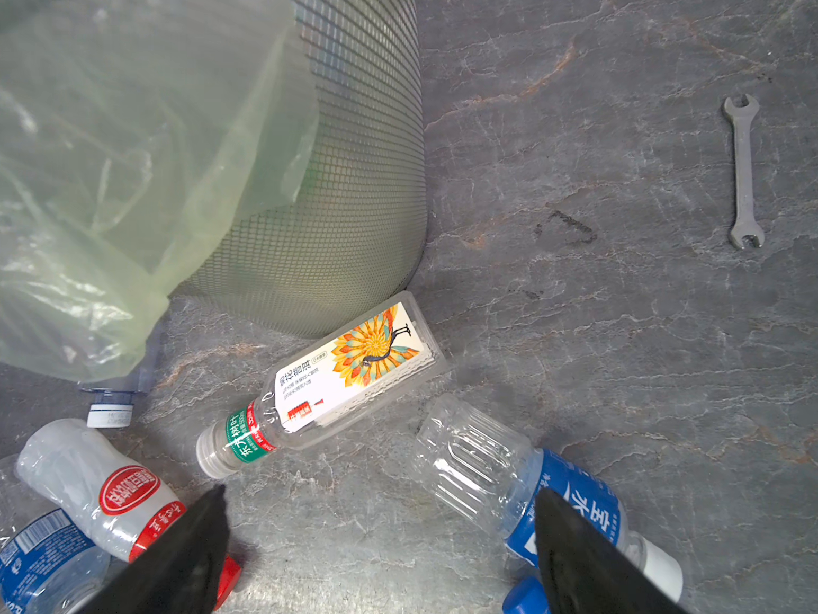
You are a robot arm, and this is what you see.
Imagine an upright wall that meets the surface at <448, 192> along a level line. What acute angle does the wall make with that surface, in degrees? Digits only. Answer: 90
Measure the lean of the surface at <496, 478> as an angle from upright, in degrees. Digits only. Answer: 88
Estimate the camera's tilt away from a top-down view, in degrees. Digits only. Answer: 19
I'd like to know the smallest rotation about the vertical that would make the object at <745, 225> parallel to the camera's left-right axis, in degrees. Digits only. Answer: 79
